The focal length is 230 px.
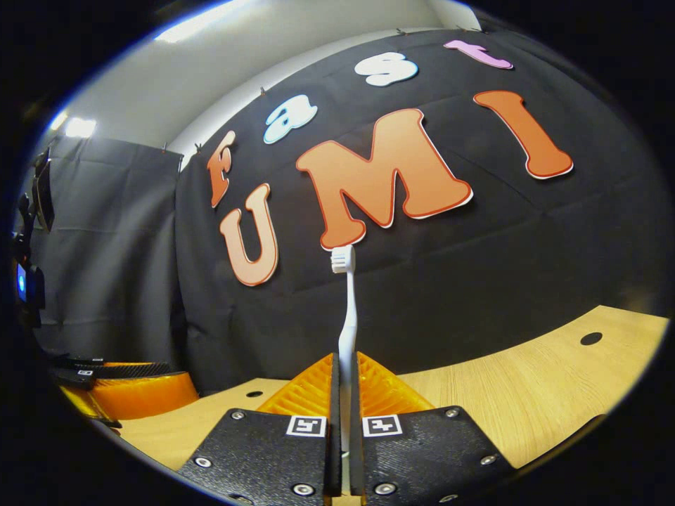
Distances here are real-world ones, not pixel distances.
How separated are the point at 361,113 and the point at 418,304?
553mm

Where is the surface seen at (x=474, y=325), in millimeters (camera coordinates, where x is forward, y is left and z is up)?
(373, -281, -167)

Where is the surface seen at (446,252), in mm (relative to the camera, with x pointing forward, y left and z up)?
(404, -215, 2)

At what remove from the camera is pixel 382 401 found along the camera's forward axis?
0.078 m

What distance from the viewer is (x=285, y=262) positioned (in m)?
0.607

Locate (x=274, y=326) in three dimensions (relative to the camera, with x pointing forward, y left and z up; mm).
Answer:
(631, 193, -253)

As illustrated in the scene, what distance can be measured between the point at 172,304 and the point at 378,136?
109.6cm

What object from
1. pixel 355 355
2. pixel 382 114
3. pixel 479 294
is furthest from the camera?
pixel 382 114

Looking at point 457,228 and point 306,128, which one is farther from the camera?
point 306,128

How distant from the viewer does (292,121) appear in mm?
603

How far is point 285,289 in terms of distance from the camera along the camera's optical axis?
0.609 meters

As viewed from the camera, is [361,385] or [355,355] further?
[355,355]

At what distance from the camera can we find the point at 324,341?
21.39 inches

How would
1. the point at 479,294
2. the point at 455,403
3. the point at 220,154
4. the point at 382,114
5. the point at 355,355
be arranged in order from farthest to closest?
the point at 220,154, the point at 382,114, the point at 479,294, the point at 455,403, the point at 355,355

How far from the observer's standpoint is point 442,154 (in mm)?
392

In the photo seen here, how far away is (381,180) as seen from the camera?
1.504ft

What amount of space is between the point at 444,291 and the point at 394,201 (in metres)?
0.234

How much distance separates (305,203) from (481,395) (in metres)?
0.615

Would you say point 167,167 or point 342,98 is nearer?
point 342,98

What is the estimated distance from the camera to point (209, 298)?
80.1 centimetres

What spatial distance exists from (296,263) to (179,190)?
0.938 m

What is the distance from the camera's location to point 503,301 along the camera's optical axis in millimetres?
346

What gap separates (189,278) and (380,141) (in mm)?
964
